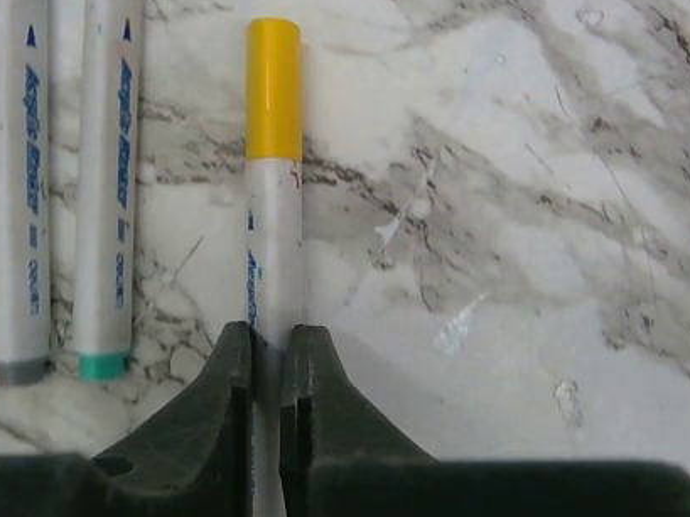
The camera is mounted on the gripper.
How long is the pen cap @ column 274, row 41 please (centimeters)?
3 cm.
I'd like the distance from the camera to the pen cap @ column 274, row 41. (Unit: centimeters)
14 cm.
